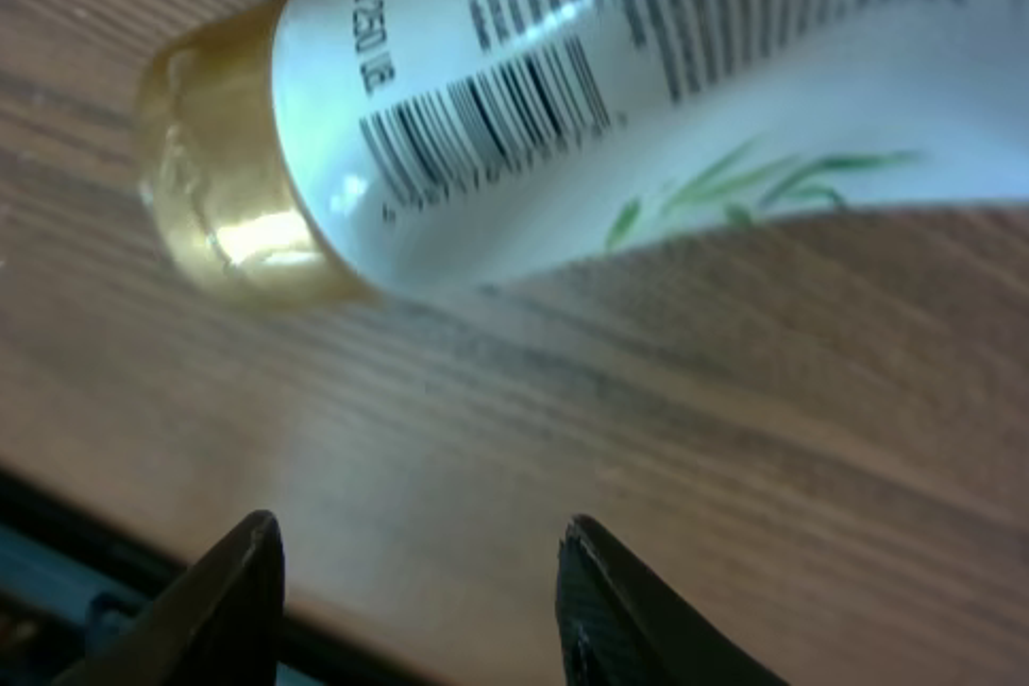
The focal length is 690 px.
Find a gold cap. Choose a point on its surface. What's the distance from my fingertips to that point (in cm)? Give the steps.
Where the fingertips would meet: at (417, 553), depth ≈ 9.5 cm
Gold cap: at (251, 251), depth ≈ 9.7 cm
Forward = object depth − fingertip depth = 9.7 − 9.5 = 0.2 cm
Right of the fingertips ≈ -2.3 cm
Down from the fingertips ≈ -4.2 cm
Straight-line distance = √(forward² + right² + down²) = √(0.2² + (-2.3)² + (-4.2)²) = 4.8 cm
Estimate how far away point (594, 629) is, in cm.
7.8
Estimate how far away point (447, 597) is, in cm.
22.9
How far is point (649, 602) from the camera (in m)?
0.07
